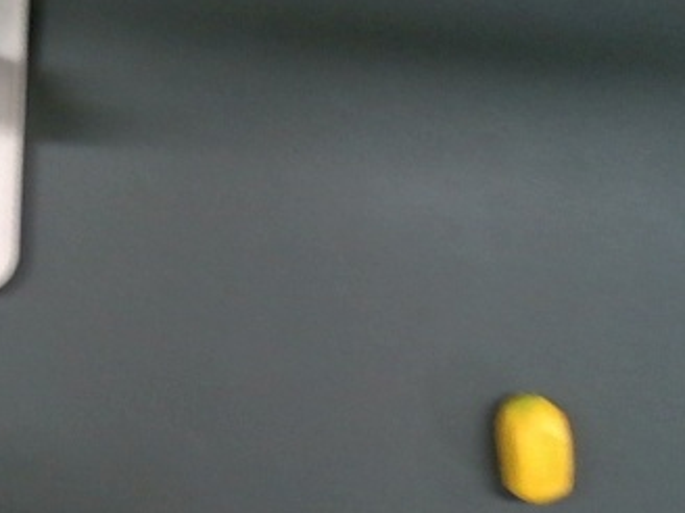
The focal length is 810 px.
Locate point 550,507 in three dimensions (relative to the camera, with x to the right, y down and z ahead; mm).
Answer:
(161, 198, 637)

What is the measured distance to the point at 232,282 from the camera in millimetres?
603

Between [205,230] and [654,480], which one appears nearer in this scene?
[205,230]

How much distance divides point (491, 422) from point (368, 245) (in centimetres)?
16.8

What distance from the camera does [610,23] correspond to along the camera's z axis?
2.089 feet

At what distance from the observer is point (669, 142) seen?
0.644 metres

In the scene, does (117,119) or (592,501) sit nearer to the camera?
(117,119)

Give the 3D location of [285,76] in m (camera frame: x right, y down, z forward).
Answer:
(-0.044, -0.132, 0.606)

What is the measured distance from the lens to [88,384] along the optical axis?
59.0 cm

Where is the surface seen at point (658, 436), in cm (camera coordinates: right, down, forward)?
(24.4, 14.2, 64.7)

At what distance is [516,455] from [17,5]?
49.0cm

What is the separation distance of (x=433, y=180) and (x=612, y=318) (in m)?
0.174

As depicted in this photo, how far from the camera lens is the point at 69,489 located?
58.9cm

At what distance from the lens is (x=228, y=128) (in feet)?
1.974

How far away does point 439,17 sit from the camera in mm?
620

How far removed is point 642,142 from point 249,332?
32.7cm

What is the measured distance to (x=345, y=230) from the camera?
2.014ft

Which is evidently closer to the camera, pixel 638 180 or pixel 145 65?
pixel 145 65

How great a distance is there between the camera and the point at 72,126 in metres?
0.587

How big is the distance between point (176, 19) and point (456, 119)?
0.219 metres

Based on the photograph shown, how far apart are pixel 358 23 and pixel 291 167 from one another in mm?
115
